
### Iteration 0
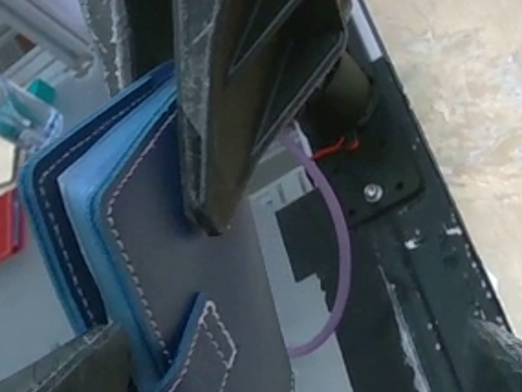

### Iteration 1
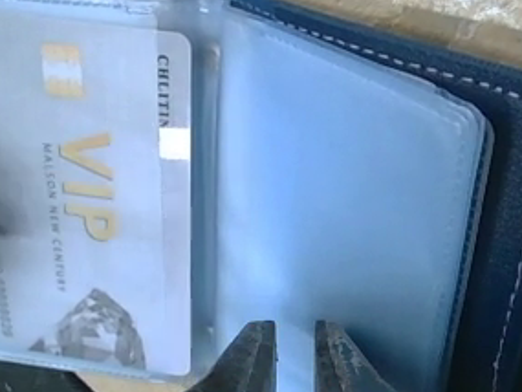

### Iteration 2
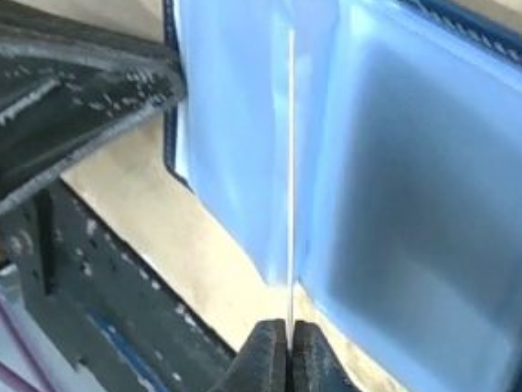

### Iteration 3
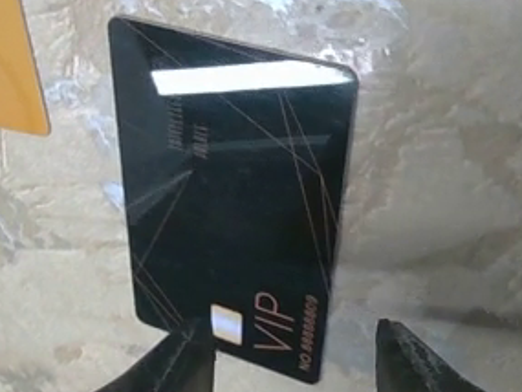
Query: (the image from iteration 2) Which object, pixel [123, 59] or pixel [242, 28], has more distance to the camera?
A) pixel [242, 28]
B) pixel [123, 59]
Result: B)
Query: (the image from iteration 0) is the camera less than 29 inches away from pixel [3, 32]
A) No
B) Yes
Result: A)
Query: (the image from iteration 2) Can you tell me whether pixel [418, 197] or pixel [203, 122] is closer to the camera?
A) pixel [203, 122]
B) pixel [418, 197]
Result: B)
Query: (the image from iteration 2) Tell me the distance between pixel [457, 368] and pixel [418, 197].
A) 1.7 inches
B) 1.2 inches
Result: A)
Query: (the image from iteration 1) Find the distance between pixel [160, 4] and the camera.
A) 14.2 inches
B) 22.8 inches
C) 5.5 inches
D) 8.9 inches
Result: C)
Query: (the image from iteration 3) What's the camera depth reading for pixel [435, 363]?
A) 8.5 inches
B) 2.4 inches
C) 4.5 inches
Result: C)
